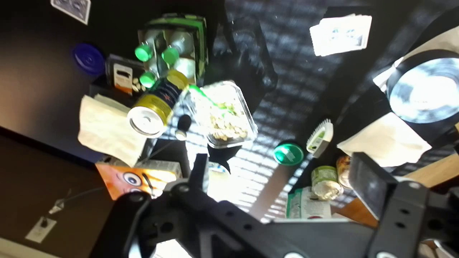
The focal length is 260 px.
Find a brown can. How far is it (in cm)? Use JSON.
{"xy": [343, 171], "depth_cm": 74.1}
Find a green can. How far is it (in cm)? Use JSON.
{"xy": [325, 182], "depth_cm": 75.7}
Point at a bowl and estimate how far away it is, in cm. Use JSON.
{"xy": [218, 179], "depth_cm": 84.8}
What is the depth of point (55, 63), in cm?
74.1
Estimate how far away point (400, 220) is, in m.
0.088
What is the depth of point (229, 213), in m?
0.091
